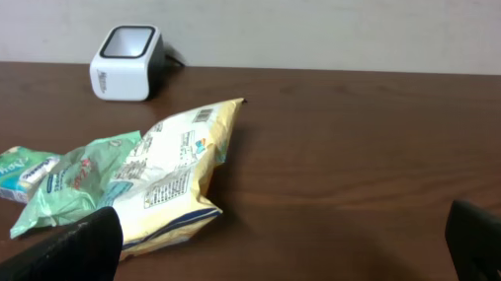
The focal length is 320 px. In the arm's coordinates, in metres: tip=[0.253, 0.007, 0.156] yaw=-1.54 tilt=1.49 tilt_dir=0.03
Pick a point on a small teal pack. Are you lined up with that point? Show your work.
Small teal pack: pixel (8, 177)
Spot straight below the gripper: below the image
Error right in the image ≈ -0.259 m
Error up in the image ≈ 0.172 m
Image right, in the arm's axes = (cos(yaw), sin(yaw)) = (cos(-1.54), sin(-1.54)) = (0.031, -1.000)
Image up, in the arm's axes = (-sin(yaw), cos(yaw)) = (1.000, 0.031)
Move = error right × image right + error up × image up = -0.259 × (0.031, -1.000) + 0.172 × (1.000, 0.031) = (0.164, 0.264) m
New position = tip + move = (0.253, 0.007) + (0.164, 0.264) = (0.417, 0.271) m
Length of the move = √(0.164² + 0.264²) = 0.311 m
Lined up (within 0.02 m)? 0.311 ≥ 0.02, so no
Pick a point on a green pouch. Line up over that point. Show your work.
Green pouch: pixel (69, 192)
Spot straight below the gripper: below the image
Error right in the image ≈ -0.180 m
Error up in the image ≈ 0.143 m
Image right, in the arm's axes = (cos(yaw), sin(yaw)) = (cos(-1.54), sin(-1.54)) = (0.031, -1.000)
Image up, in the arm's axes = (-sin(yaw), cos(yaw)) = (1.000, 0.031)
Move = error right × image right + error up × image up = -0.180 × (0.031, -1.000) + 0.143 × (1.000, 0.031) = (0.137, 0.184) m
New position = tip + move = (0.253, 0.007) + (0.137, 0.184) = (0.390, 0.191) m
Length of the move = √(0.137² + 0.184²) = 0.229 m
Lined up already (within 0.02 m)? 0.229 ≥ 0.02, so no
